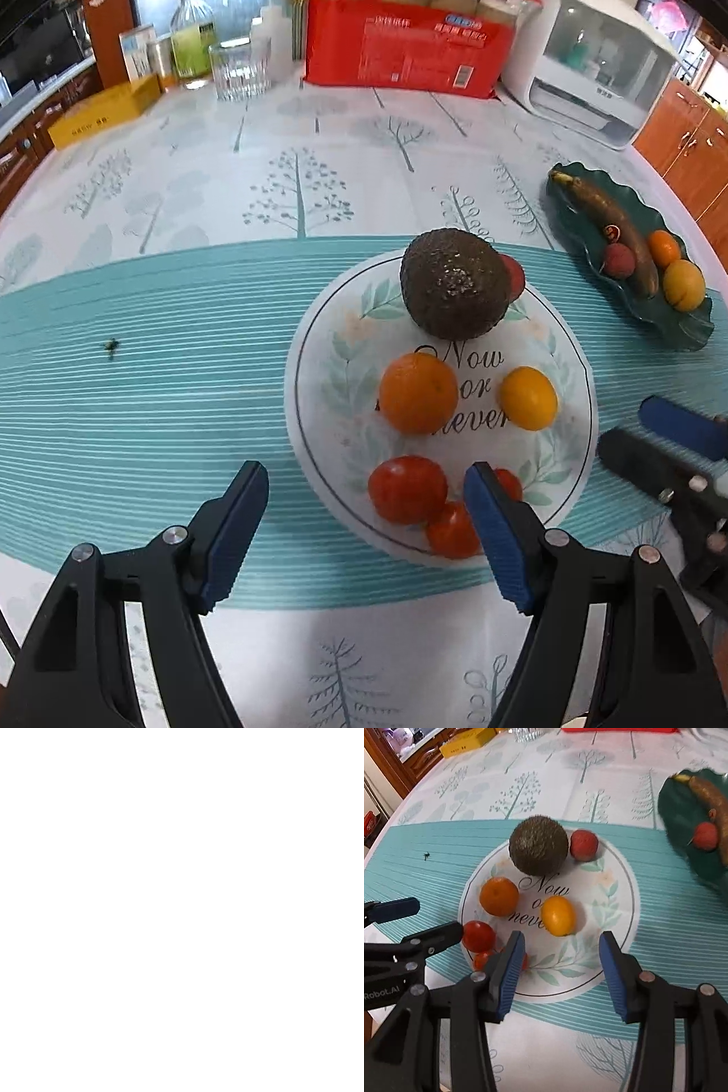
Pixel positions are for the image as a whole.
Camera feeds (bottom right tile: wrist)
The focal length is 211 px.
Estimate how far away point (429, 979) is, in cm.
19.4
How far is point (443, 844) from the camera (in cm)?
30.1
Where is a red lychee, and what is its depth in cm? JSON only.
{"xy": [584, 845], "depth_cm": 20.8}
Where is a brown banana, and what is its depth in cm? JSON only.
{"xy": [719, 820], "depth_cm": 18.0}
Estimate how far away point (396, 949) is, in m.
0.09
